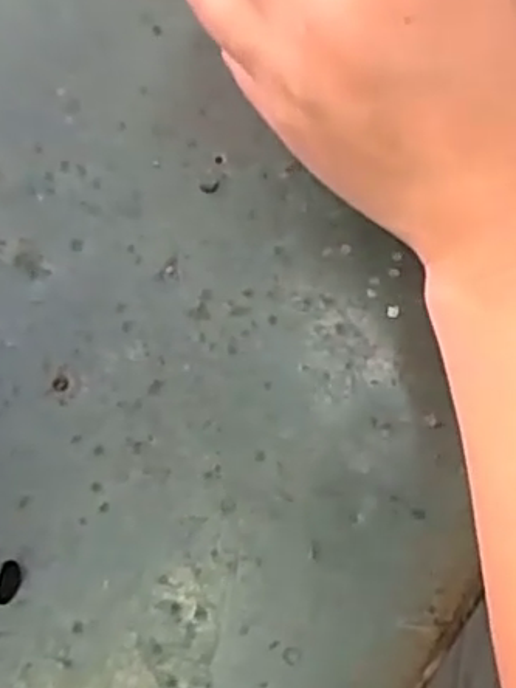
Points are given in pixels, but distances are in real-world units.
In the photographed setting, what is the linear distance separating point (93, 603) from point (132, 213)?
0.13 metres

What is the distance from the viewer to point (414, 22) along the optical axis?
21.5 centimetres

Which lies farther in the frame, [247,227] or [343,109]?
[247,227]

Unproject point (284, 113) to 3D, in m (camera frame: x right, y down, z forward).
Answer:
(0.007, -0.065, 0.256)

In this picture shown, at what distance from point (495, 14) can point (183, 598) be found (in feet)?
0.67

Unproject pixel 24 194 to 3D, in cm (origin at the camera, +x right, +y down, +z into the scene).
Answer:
(-8.4, -5.4, 33.0)

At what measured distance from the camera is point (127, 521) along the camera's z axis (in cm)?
31.0

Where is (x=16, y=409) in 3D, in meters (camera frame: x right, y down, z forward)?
(-0.081, 0.022, 0.316)

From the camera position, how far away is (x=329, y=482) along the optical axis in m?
0.31

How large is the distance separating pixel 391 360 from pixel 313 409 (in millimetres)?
32

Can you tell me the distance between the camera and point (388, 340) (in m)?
0.32

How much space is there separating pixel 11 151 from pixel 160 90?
58mm

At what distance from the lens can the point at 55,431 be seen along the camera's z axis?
314 millimetres

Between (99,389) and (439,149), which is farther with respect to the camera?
(99,389)

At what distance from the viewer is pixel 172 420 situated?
1.033ft

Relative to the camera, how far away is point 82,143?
1.090 feet

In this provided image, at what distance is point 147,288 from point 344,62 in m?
0.13

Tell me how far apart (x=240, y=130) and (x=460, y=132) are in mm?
121

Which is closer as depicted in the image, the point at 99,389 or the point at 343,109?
the point at 343,109

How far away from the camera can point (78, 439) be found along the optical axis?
1.031 feet

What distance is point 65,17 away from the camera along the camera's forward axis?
34.1 cm
